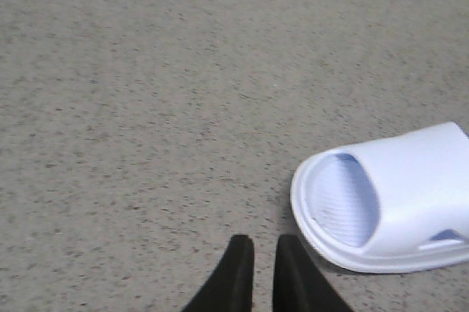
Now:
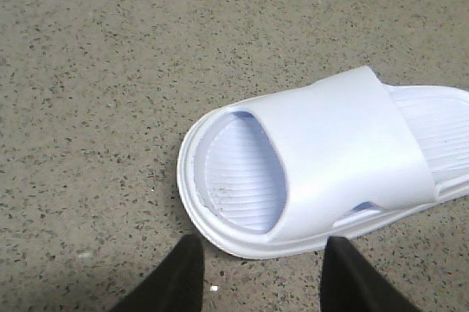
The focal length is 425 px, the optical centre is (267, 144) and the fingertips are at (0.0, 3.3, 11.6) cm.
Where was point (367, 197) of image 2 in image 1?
[449, 224]
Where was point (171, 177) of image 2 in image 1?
[284, 202]
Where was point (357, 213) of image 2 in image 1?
[441, 241]
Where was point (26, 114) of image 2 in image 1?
[184, 149]
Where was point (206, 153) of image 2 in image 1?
[314, 183]
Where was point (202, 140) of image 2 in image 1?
[311, 172]
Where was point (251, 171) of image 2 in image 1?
[348, 201]
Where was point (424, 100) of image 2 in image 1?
out of view
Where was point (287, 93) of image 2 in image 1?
[382, 141]
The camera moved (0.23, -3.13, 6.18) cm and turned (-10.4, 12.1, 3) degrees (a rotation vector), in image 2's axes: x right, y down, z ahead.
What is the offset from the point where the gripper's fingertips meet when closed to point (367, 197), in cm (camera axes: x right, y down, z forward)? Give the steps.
In image 1: (449, 224)
Lens distortion: small
Without the rotation = (449, 224) rotated by (10.4, -12.1, -3) degrees = (350, 137)
Shift in y = 137 − 197 = -60 px
Pixels from centre = 137 − 144 = -7 px
Depth = (focal length × move down − pixels from centre × move ahead) ÷ shift = (425 × (-3.13) − (-7) × 6.18) ÷ (-60) = (-1330.25 − (-43.26)) ÷ (-60) = -1286.99 ÷ (-60) = 21.4 cm
Right of the camera = (x − centre x) × depth ÷ focal length = (367 − 267) × 21.4 ÷ 425 = 5.0 cm
Down from the camera = (y − centre y) × depth ÷ focal length = (197 − 144) × 21.4 ÷ 425 = 2.7 cm
From the fingertips = (right, down, depth) − fingertips = (5.0, 2.7, 21.4) − (0.0, 3.3, 11.6) = (5.0, -0.6, 9.8) cm
Is that point where the fingertips would close? no
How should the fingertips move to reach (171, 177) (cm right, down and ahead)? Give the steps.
In image 1: (284, 202)
Lens distortion: small
Without the rotation = (284, 202) rotated by (10.4, -12.1, -3) degrees = (195, 126)
Shift in y = 126 − 177 = -51 px
Pixels from centre = 126 − 144 = -18 px
Depth = (focal length × move down − pixels from centre × move ahead) ÷ shift = (425 × (-3.13) − (-18) × 6.18) ÷ (-51) = (-1330.25 − (-111.24)) ÷ (-51) = -1219.01 ÷ (-51) = 23.9 cm
Right of the camera = (x − centre x) × depth ÷ focal length = (171 − 267) × 23.9 ÷ 425 = -5.4 cm
Down from the camera = (y − centre y) × depth ÷ focal length = (177 − 144) × 23.9 ÷ 425 = 1.9 cm
From the fingertips = (right, down, depth) − fingertips = (-5.4, 1.9, 23.9) − (0.0, 3.3, 11.6) = (-5.4, -1.4, 12.3) cm
Is that point where the fingertips would close? no
